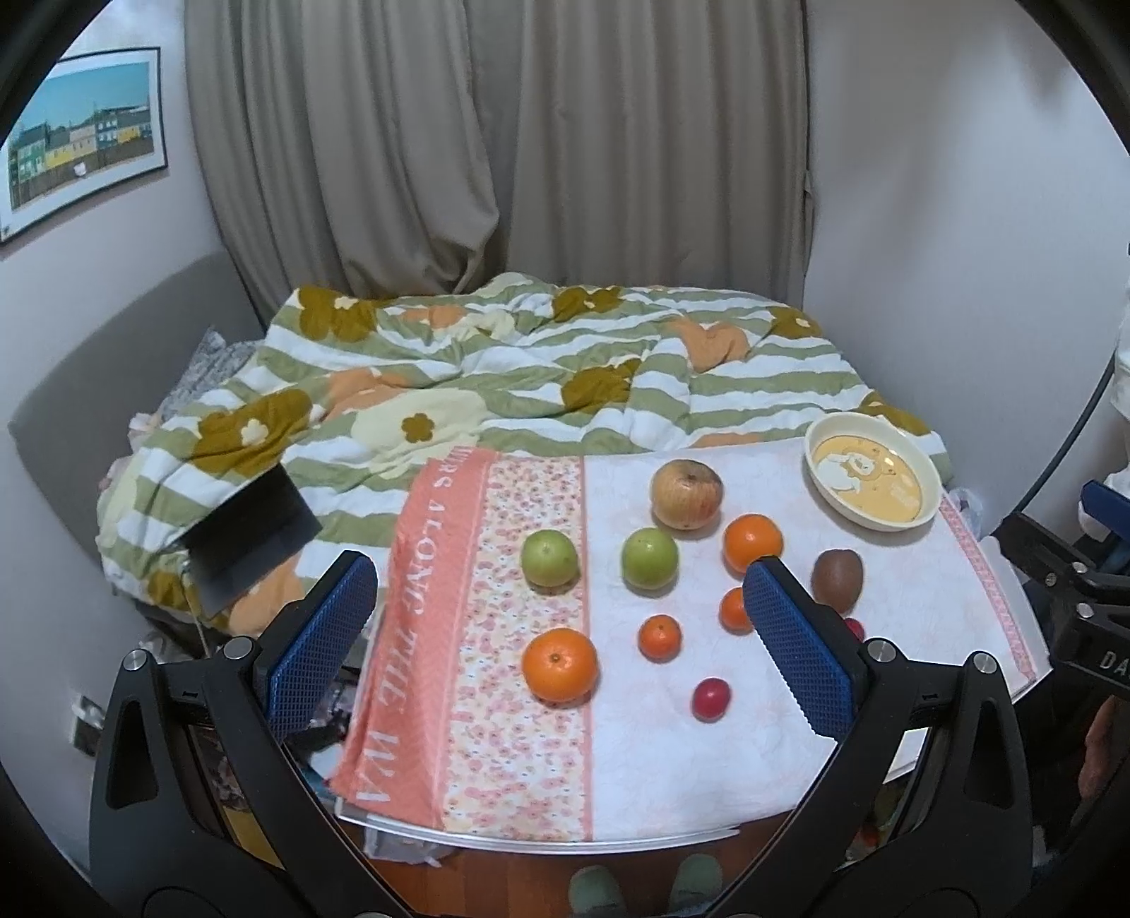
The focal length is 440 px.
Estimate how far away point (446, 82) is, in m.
0.950
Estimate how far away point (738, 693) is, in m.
0.285
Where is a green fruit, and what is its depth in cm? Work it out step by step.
Position in the image: (649, 559)
Edges: (621, 558), (678, 558)
Apparent span = 678 - 621 = 57 px
True span ~ 4.9 cm
Distance from the camera = focal length * true span / apparent span = 440 * 4.9 / 57 = 37.8 cm
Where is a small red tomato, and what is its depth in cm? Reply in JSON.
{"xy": [712, 696], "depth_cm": 26.8}
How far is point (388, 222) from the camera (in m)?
1.216
